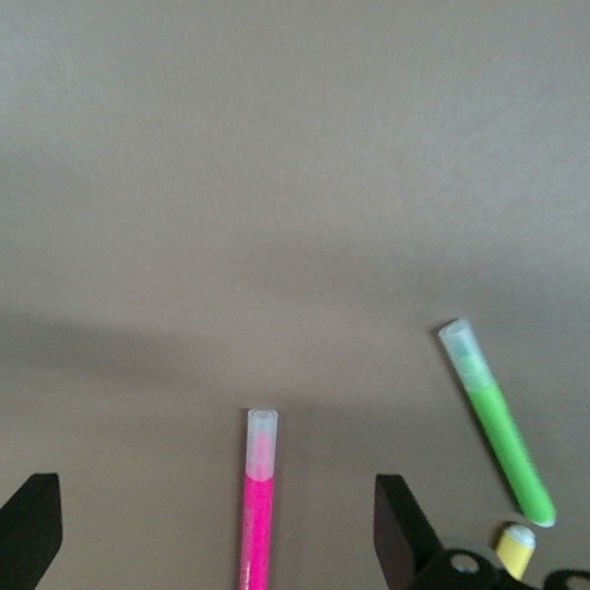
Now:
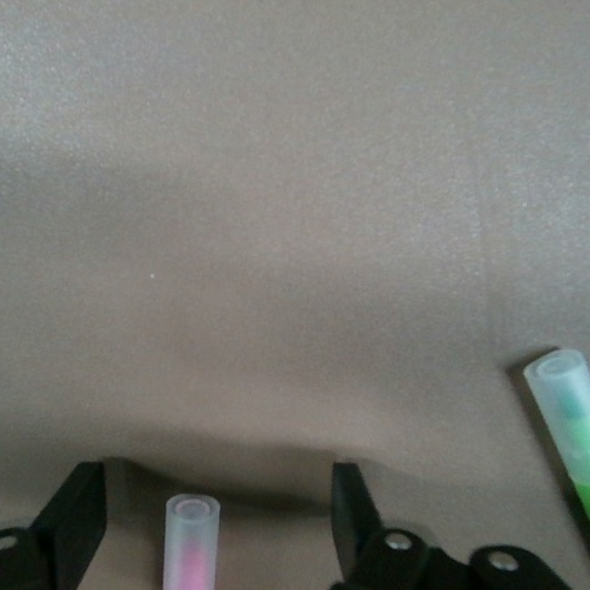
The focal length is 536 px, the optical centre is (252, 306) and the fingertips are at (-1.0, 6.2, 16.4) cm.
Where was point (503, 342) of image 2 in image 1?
[428, 317]
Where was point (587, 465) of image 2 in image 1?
[472, 380]
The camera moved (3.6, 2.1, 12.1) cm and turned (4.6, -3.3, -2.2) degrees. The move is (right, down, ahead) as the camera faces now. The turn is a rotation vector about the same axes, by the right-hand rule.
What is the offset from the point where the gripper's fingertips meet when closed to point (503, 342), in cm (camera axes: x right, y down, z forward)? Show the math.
In image 1: (428, 317)
Lens distortion: small
Corrected for the turn = (428, 317) rotated by (-4.6, 3.3, 2.2) degrees = (463, 368)
Parallax in x = 463 - 503 = -40 px
Pixels from centre = 463 - 252 = 211 px
Depth = (focal length * move right - pixels from centre * move ahead) / parallax = (536 * 3.6 - 211 * 12.1) / (-40) = (1929.6 - 2553.1) / (-40) = -623.5 / (-40) = 15.6 cm
Right of the camera = (x - centre x) * depth / focal length = (503 - 252) * 15.6 / 536 = 7.3 cm
Down from the camera = (y - centre y) * depth / focal length = (342 - 306) * 15.6 / 536 = 1.0 cm
From the fingertips = (right, down, depth) - fingertips = (7.3, 1.0, 15.6) - (-1.0, 6.2, 16.4) = (8.3, -5.2, -0.8) cm
Would closing now pinch that exact spot? no
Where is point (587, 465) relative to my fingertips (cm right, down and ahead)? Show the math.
In image 1: (472, 380)
Lens distortion: small
Corrected for the turn = (472, 380) rotated by (-4.6, 3.3, 2.2) degrees = (509, 436)
Parallax in x = 509 - 587 = -78 px
Pixels from centre = 509 - 252 = 257 px
Depth = (focal length * move right - pixels from centre * move ahead) / parallax = (536 * 3.6 - 257 * 12.1) / (-78) = (1929.6 - 3109.7) / (-78) = -1180.1 / (-78) = 15.1 cm
Right of the camera ≈ 9.6 cm
Down from the camera ≈ 4.5 cm
From the fingertips = (right, down, depth) - fingertips = (9.6, 4.5, 15.1) - (-1.0, 6.2, 16.4) = (10.6, -1.7, -1.3) cm
Would closing now pinch that exact spot? no
